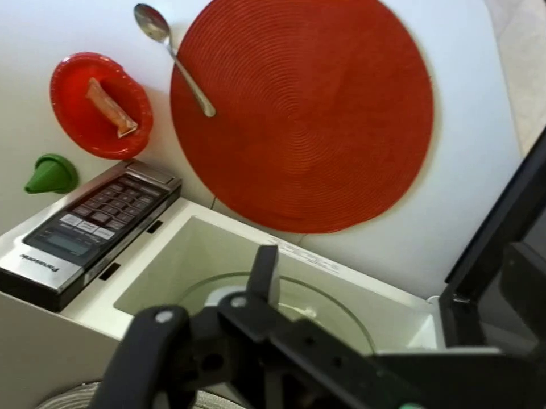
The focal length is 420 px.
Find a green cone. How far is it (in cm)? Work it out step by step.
Location: (50, 175)
Opposite edges: (51, 192), (52, 154)
Size in the image = √((52 - 51)² + (192 - 154)²) = 38 px
True size ≈ 6.4 cm
Distance from the camera = focal length · true size / size in the image = 420 · 6.4 / 38 = 70.7 cm
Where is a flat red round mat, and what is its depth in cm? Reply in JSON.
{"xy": [313, 113], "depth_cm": 58.1}
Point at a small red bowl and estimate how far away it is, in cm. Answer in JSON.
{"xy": [75, 108], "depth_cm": 60.8}
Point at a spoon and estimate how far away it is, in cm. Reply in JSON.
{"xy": [190, 80], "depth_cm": 58.3}
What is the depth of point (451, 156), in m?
0.581
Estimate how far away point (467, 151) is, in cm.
57.5
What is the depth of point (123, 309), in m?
0.472
